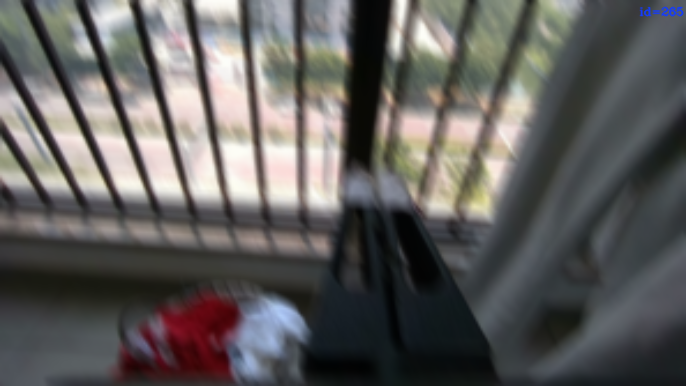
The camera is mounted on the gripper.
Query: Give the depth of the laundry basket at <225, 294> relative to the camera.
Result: 36.5 inches
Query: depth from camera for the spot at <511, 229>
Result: 23.8 inches
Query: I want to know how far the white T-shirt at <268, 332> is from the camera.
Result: 32.1 inches
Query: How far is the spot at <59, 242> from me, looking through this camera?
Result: 46.2 inches
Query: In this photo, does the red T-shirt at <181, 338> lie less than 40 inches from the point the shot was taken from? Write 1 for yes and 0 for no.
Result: 1
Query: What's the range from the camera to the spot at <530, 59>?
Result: 32.2 inches
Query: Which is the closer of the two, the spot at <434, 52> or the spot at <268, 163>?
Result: the spot at <434, 52>
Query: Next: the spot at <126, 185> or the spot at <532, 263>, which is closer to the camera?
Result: the spot at <532, 263>
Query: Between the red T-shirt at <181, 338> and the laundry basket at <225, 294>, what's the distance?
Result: 7.9 inches
